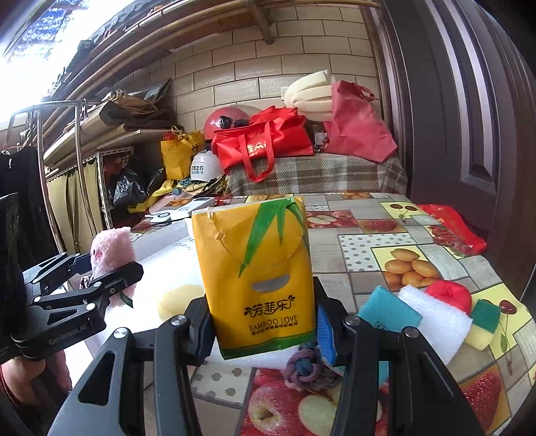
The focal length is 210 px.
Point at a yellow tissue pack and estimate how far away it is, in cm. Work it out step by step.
Position in the image: (257, 275)
Edge pixels: (204, 286), (311, 269)
Size in pixels = sqrt((311 - 204)**2 + (286 - 269)**2) = 108 px
Physical size ~ 5.0 cm
Distance from the camera = focal length * physical size / size in pixels = 210 * 5.0 / 108 = 9.7 cm
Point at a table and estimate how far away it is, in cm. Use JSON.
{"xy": [368, 248], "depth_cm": 33.5}
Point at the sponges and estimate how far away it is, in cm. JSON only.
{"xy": [432, 315], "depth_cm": 12.7}
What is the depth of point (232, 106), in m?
0.908
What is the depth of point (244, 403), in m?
0.124
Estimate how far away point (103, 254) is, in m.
0.134
